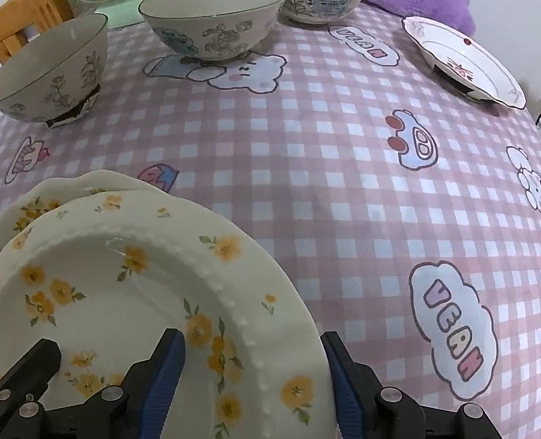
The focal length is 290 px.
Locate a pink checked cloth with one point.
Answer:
(347, 174)

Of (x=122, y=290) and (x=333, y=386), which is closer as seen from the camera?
(x=333, y=386)

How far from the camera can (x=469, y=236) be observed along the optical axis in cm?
17.7

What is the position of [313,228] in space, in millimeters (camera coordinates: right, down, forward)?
(25, 5, 172)

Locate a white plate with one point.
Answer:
(460, 60)

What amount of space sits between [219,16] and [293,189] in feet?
0.447

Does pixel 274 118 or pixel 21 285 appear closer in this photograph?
pixel 21 285

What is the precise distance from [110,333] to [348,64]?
11.64 inches

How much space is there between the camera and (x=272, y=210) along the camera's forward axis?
176 mm

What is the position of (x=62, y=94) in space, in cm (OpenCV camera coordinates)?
(-15.5, -10.4, 16.9)

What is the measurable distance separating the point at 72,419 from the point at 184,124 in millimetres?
199

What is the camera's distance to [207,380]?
104mm

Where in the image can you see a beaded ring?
(137, 341)

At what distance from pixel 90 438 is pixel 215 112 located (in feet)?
0.704

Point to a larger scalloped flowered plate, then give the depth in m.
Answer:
[13, 212], 0.133 m

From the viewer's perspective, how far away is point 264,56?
10.00 inches

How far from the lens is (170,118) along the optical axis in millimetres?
210

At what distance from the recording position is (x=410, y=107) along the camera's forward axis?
0.764ft

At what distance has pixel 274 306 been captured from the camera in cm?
10.2

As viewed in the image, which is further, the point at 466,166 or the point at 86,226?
the point at 466,166

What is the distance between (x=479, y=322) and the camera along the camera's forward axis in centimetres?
14.9
